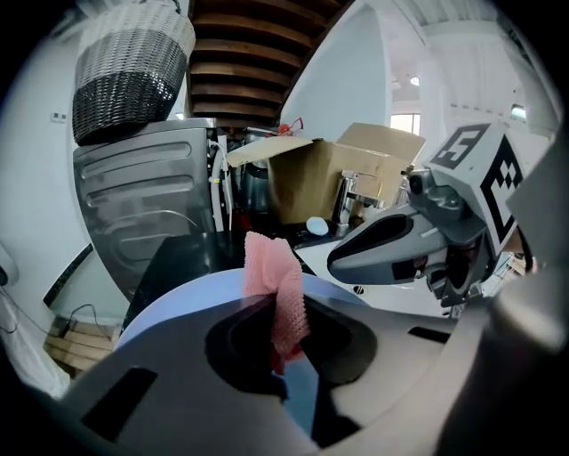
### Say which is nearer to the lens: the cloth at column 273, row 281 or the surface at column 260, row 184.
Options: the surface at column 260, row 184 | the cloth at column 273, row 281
the cloth at column 273, row 281

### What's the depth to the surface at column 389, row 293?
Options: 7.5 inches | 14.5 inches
7.5 inches

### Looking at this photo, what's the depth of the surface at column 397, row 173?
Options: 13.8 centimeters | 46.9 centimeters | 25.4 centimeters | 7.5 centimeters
46.9 centimeters

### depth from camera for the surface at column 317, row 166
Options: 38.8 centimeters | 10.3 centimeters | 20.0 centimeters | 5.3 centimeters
38.8 centimeters

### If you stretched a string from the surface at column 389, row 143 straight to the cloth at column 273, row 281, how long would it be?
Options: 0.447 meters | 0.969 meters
0.969 meters

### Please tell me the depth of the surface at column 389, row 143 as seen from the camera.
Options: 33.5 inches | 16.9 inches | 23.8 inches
23.8 inches

